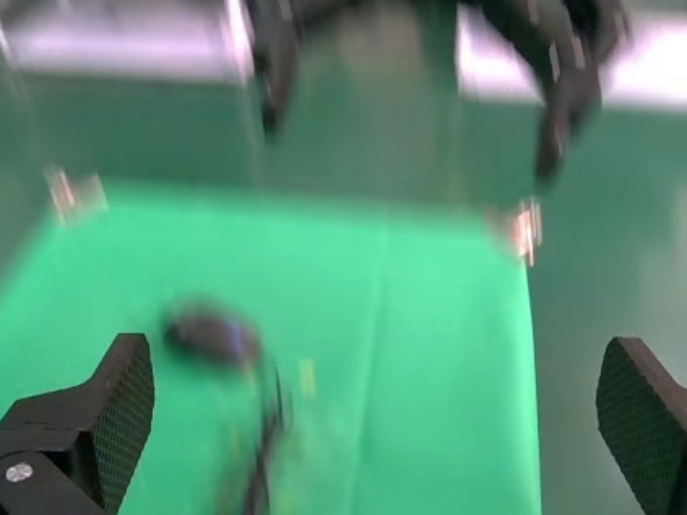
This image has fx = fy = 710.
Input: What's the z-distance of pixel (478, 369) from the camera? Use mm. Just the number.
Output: 608
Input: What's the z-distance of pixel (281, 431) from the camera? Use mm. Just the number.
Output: 568
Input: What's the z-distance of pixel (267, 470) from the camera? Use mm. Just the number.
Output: 545
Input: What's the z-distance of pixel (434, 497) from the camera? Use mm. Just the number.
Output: 526
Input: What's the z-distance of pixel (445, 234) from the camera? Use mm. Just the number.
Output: 722
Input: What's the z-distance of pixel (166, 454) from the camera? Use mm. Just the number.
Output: 555
